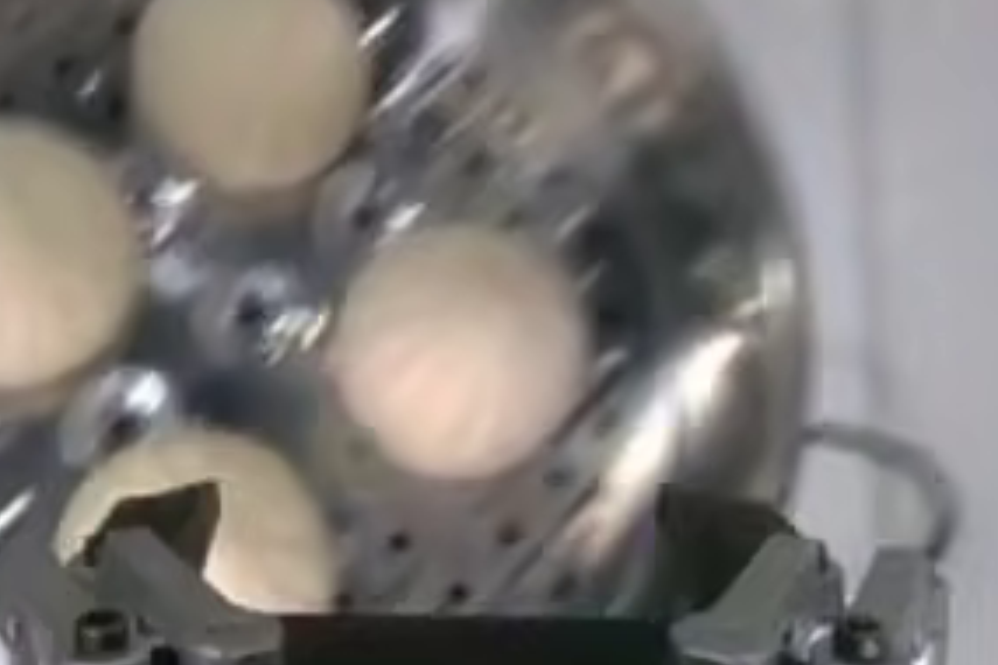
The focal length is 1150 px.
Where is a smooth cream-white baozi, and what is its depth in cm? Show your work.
Pixel: (463, 341)
Opposite edges: (337, 322), (581, 383)
Span in pixels = √((581 - 337)² + (383 - 322)²) = 252 px
Physical span ≈ 7.6 cm
Depth = focal length × physical span / span in pixels = 1150 × 7.6 / 252 = 34.7 cm
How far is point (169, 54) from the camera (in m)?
0.356
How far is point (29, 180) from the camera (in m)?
0.316
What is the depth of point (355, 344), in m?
0.336
